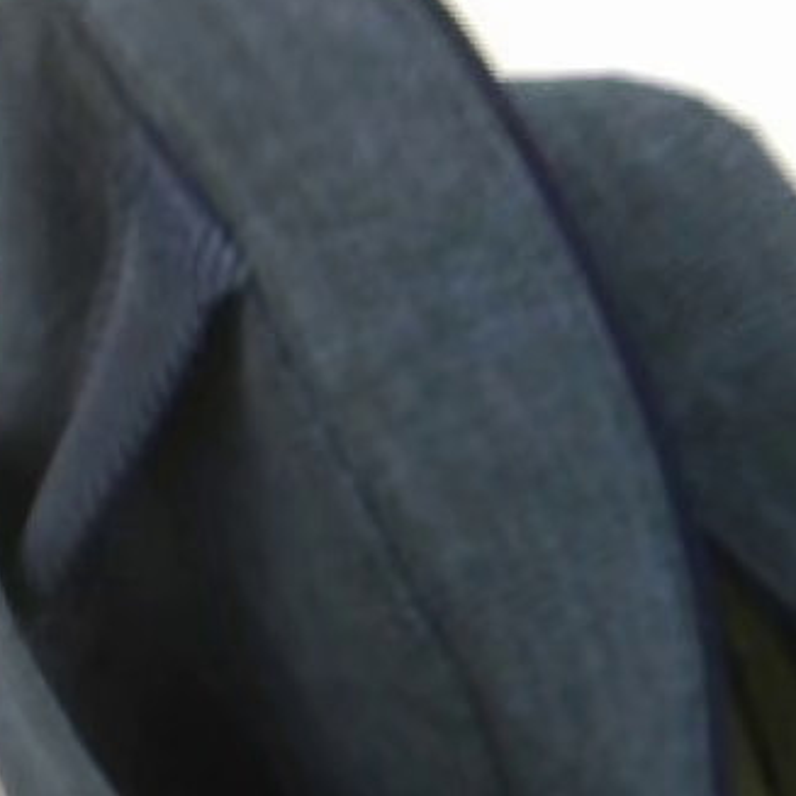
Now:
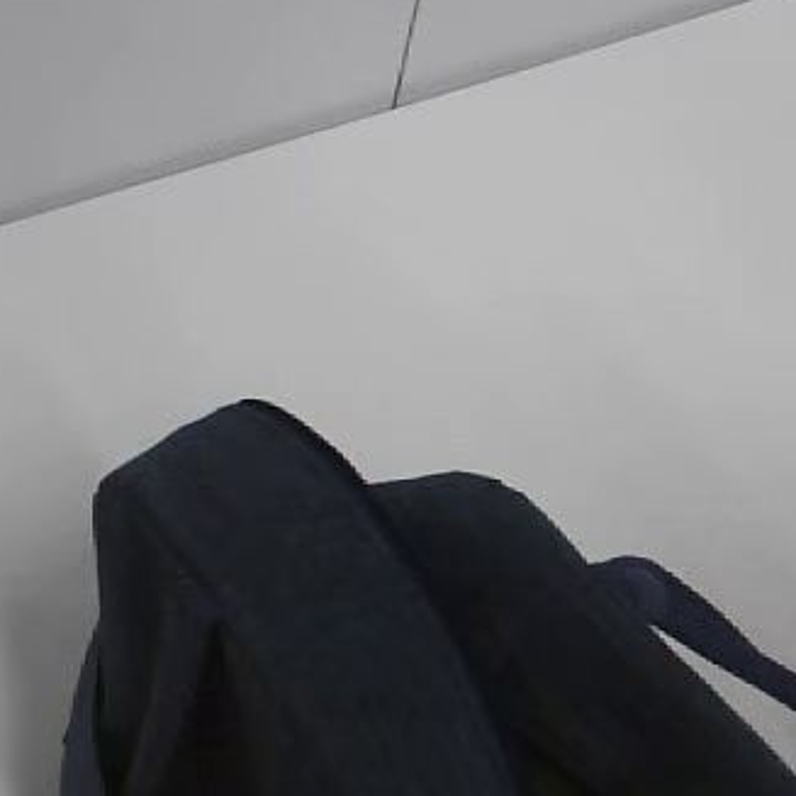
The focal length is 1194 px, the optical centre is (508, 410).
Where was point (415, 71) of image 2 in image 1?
out of view
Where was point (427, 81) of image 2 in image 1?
out of view
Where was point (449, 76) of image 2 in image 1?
out of view
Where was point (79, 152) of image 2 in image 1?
out of view
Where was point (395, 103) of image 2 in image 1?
out of view
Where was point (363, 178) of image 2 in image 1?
out of view
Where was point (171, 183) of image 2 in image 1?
out of view
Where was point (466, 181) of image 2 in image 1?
out of view
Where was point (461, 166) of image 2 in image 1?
out of view
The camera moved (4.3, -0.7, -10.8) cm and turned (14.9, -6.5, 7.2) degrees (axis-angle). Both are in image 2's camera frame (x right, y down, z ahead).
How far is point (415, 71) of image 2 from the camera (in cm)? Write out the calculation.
Match in image 1: out of view, so can't triangulate
Estimated depth ≈ 60.8 cm
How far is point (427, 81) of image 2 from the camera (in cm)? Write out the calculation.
Match in image 1: out of view, so can't triangulate
Estimated depth ≈ 62.2 cm
